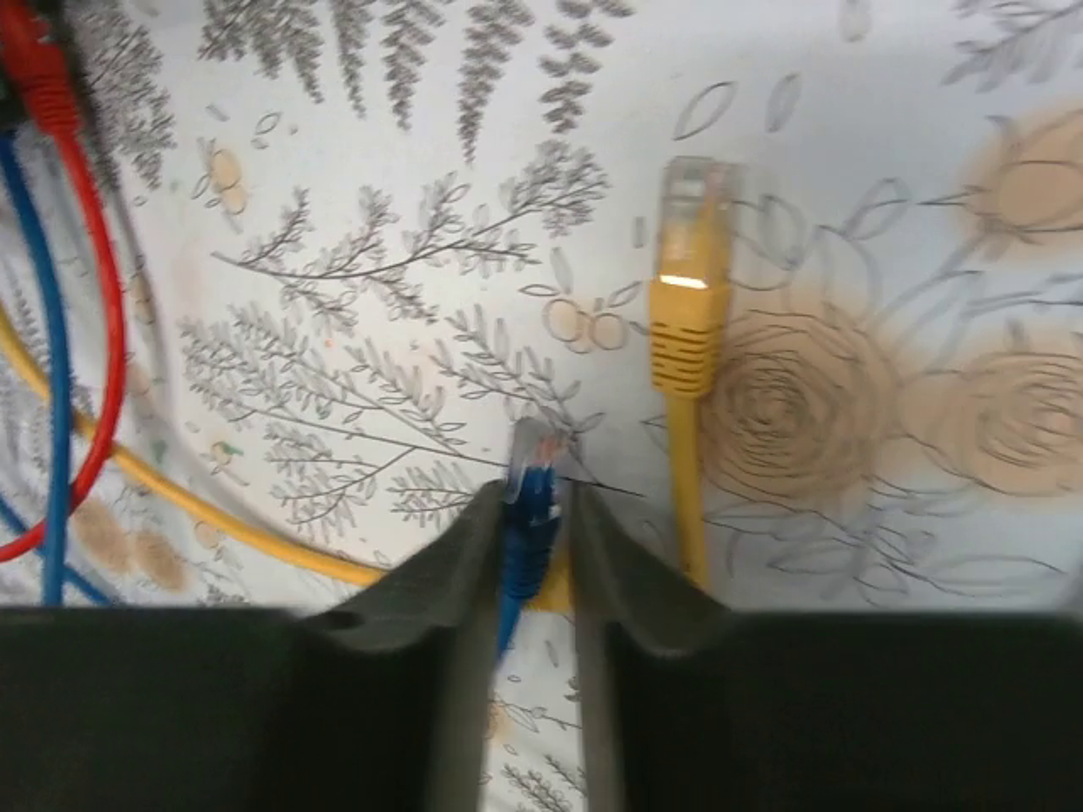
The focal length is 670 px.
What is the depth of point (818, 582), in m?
0.14
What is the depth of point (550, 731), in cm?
19.3
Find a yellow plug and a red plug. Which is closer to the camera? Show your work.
Yellow plug: at (689, 288), depth ≈ 11.8 cm
Red plug: at (31, 58), depth ≈ 17.5 cm
Depths: 11.8 < 17.5
Closer to the camera: yellow plug
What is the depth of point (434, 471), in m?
0.18
